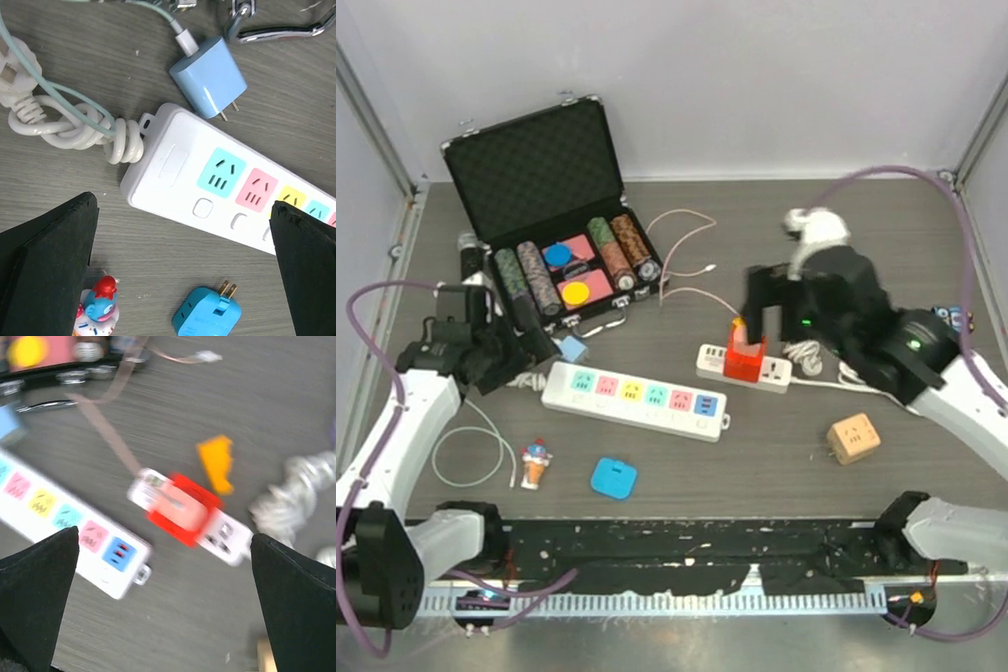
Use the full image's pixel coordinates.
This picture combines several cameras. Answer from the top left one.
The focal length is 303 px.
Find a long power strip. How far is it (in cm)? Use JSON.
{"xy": [174, 162], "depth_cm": 21.7}
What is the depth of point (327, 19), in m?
0.249
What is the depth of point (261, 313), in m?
0.366
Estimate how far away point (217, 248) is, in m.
0.301
